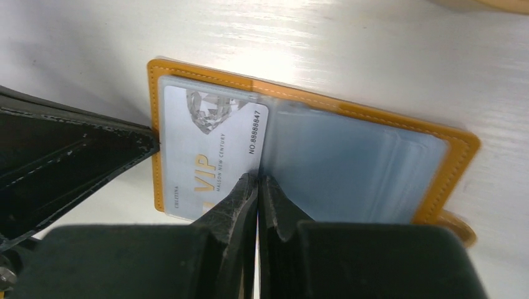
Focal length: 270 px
Prompt: With a barrier placed midway between the tan-orange wallet at (463,141) and the pale VIP credit card at (212,123), which side of it in the image, right or left, would the arm reach to grab the tan-orange wallet at (463,141)?
Response: right

Prompt: In a left-right flipped copy of this picture, which side would the tan-orange wallet at (463,141) be on relative to the pale VIP credit card at (212,123), right or left?
Response: left

Prompt: If the image is split into two equal columns numbered 0 and 1 from the right, which holds the card holder at (366,164), column 0 or column 1?
Response: column 0

